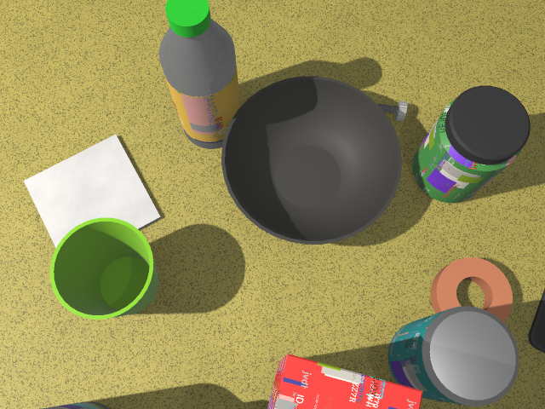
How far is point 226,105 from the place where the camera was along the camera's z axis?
0.477 meters

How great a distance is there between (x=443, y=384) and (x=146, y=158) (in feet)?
1.103

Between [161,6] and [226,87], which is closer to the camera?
[226,87]

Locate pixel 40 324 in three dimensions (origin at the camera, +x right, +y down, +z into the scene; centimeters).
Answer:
(-20.7, 10.7, 50.0)

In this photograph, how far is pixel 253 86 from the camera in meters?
0.570

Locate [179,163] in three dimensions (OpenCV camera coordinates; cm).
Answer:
(-9.1, -4.0, 54.5)

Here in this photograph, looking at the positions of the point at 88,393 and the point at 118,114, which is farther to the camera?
the point at 118,114

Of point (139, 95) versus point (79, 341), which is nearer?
point (79, 341)

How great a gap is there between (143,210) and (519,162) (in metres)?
0.366

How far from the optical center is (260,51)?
0.581 meters

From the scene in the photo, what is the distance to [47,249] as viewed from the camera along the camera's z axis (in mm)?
520

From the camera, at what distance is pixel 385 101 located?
1.857ft

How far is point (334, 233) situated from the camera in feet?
1.620

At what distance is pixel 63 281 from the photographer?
439 mm

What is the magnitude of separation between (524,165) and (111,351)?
1.399ft

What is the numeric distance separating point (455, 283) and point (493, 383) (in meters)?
0.133

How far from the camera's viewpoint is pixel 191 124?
1.651ft
